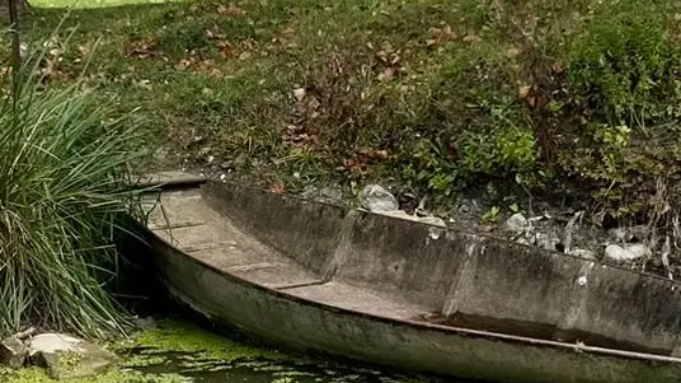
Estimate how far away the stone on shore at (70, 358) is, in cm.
576.6
